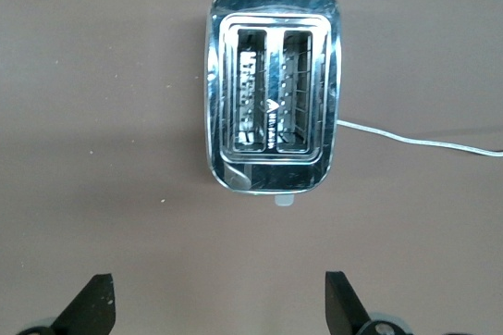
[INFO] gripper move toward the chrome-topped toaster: Right 4.8 cm, up 10.0 cm, forward 25.8 cm
